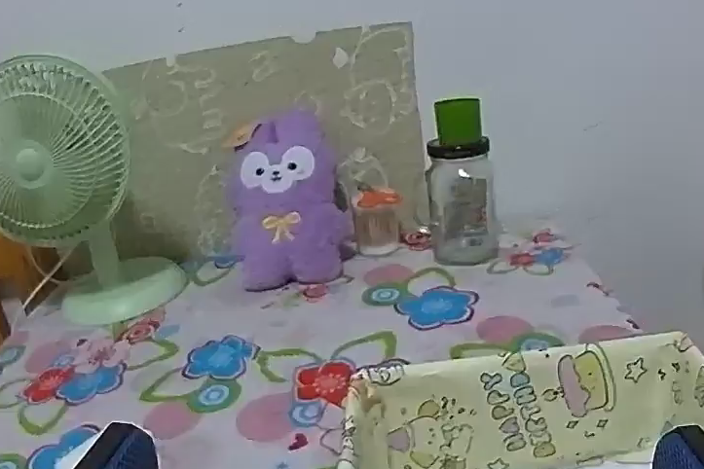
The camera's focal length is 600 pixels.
**Suppose the picture is reflected across a vertical line. Would the green desk fan then sit to the left or right of the green cap at column 459, row 121?**
Right.

**Does a band rising from the image's bottom edge touch the purple plush toy before it touches the green cap at column 459, row 121?**
Yes.

**Would choosing the green cap at column 459, row 121 be an error if the request was for whichever of the green cap at column 459, row 121 and the purple plush toy is further right in the image?**
No.

**Of the two sideways gaps around the green desk fan, is the gap to the left border the larger one?**
No.

